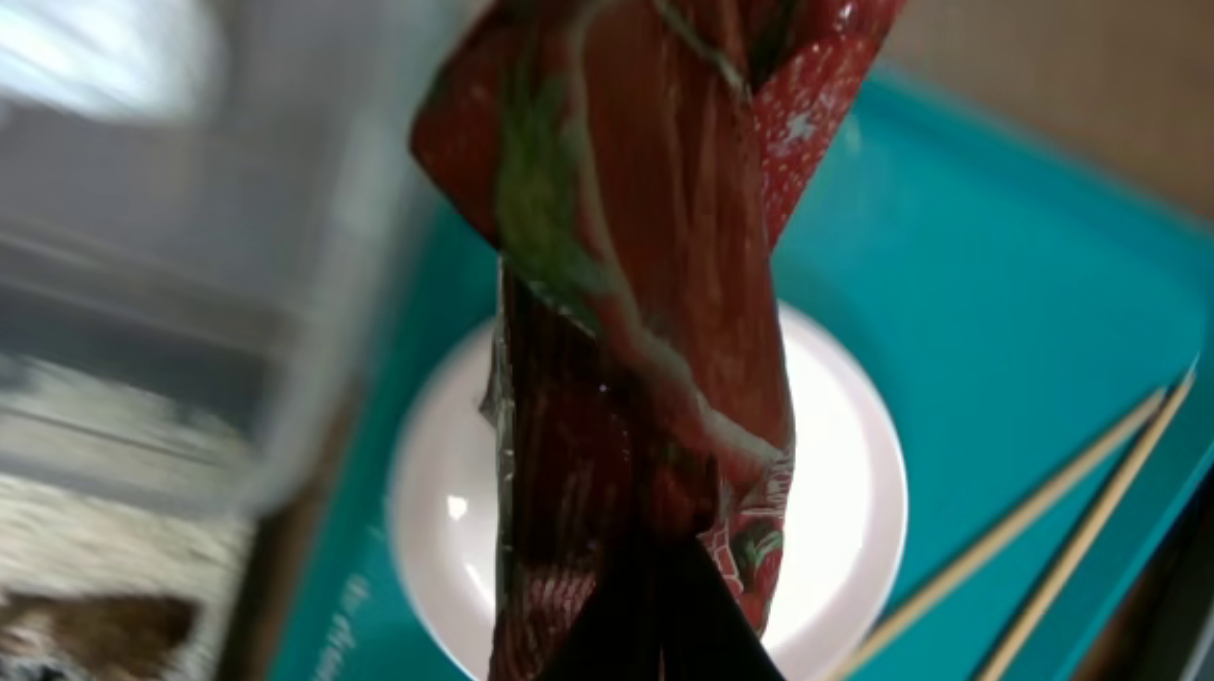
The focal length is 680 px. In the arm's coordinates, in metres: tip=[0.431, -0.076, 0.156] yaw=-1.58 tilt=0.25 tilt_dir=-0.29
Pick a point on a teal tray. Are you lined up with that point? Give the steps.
Teal tray: at (1025, 298)
Going straight down, the gripper lands at: (633, 323)
Offset right in the picture ≈ 0.148 m
Offset up in the picture ≈ 0.008 m
Picture right, in the arm's axes = (cos(yaw), sin(yaw)) = (cos(-1.58), sin(-1.58)) = (-0.009, -1.000)
Picture up, in the arm's axes = (-sin(yaw), cos(yaw)) = (1.000, -0.009)
Move = offset right · picture right + offset up · picture up = 0.148 · (-0.009, -1.000) + 0.008 · (1.000, -0.009) = (0.007, -0.148) m
New position = tip + move = (0.431, -0.076) + (0.007, -0.148) = (0.438, -0.224) m
Length of the move = √(0.007² + (-0.148)²) = 0.148 m
Lined up (within 0.02 m)? 0.148 ≥ 0.02, so no
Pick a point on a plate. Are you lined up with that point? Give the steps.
Plate: at (844, 530)
Going straight down, the gripper lands at: (633, 323)
Offset right in the picture ≈ 0.083 m
Offset up in the picture ≈ -0.082 m
Picture right, in the arm's axes = (cos(yaw), sin(yaw)) = (cos(-1.58), sin(-1.58)) = (-0.009, -1.000)
Picture up, in the arm's axes = (-sin(yaw), cos(yaw)) = (1.000, -0.009)
Move = offset right · picture right + offset up · picture up = 0.083 · (-0.009, -1.000) + (-0.082) · (1.000, -0.009) = (-0.083, -0.082) m
New position = tip + move = (0.431, -0.076) + (-0.083, -0.082) = (0.348, -0.158) m
Length of the move = √((-0.083)² + (-0.082)²) = 0.117 m
Lined up (within 0.02 m)? 0.117 ≥ 0.02, so no
